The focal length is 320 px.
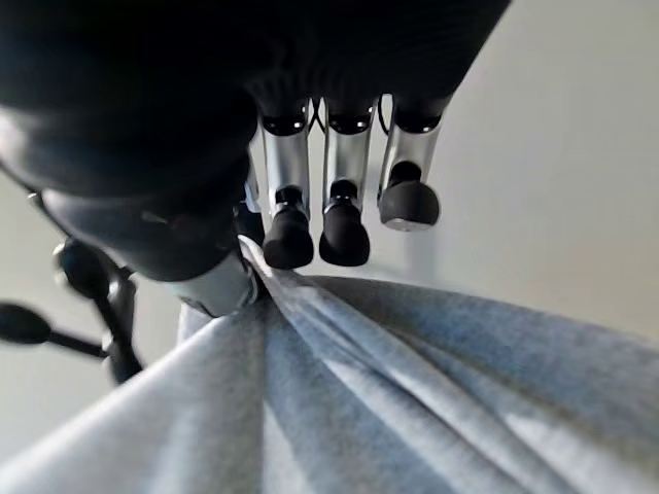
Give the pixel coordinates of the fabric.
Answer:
(339,391)

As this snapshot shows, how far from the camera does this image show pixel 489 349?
0.332ft

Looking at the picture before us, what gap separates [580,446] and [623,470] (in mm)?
11

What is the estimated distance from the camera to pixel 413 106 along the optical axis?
106mm

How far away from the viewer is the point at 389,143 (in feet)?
0.404

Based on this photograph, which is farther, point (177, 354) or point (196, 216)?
point (177, 354)

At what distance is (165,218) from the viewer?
68mm

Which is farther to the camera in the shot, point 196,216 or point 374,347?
point 374,347

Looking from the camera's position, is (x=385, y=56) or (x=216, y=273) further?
(x=216, y=273)

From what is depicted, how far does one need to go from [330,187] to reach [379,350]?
0.073 metres

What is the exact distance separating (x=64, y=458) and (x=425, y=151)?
0.142 metres

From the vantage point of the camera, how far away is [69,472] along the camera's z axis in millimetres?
79

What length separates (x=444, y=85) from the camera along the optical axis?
0.075 meters

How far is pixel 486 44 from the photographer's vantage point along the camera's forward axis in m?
0.394

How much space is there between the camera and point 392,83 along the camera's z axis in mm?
70

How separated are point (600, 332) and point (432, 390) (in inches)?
2.08

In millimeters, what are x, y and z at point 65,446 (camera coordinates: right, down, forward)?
(-65, 48, 84)

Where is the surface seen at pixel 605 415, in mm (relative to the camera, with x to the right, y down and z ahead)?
(77, 40, 85)
